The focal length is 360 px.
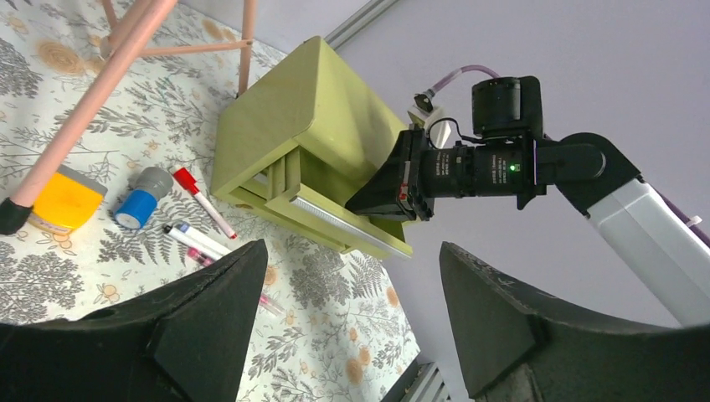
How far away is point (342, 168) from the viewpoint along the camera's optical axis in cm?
44.1

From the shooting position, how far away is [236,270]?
113 mm

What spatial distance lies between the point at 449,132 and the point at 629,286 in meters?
0.428

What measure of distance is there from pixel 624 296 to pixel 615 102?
324 millimetres

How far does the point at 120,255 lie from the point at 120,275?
2.0cm

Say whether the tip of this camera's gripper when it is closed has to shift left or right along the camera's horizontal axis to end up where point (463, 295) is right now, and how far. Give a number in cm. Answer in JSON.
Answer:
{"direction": "right", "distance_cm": 3.7}

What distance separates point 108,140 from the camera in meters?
0.376

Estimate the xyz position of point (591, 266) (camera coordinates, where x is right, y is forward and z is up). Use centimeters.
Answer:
(40.6, 61.7, -10.7)

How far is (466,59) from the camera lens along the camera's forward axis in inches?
27.40

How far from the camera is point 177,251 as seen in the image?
38.7 cm

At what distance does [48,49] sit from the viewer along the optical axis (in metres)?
0.365

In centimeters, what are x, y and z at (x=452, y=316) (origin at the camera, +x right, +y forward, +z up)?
(3.5, 13.1, -4.1)

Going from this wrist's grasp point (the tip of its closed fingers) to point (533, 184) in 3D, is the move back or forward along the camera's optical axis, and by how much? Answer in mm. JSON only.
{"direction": "forward", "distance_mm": 205}

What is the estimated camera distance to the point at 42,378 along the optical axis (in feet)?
0.158

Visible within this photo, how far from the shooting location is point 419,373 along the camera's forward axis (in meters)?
0.721

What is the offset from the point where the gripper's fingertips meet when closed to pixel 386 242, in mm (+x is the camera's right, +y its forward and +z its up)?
(42, 338, -32)

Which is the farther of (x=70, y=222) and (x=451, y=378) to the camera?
(x=451, y=378)

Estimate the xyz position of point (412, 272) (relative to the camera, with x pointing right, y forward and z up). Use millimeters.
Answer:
(117, 761, -143)

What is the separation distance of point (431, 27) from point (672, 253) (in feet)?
1.933

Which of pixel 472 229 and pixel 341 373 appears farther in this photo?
pixel 472 229

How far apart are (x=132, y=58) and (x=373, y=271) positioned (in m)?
0.542

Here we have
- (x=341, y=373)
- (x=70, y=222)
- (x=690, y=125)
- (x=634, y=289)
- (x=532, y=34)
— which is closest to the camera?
(x=70, y=222)

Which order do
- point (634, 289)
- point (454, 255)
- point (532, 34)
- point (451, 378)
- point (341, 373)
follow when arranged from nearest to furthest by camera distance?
point (454, 255) → point (341, 373) → point (634, 289) → point (532, 34) → point (451, 378)

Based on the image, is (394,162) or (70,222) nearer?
(70,222)

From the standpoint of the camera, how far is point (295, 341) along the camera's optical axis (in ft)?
1.539

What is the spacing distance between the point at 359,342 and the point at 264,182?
0.306m

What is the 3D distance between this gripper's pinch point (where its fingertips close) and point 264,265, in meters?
0.037
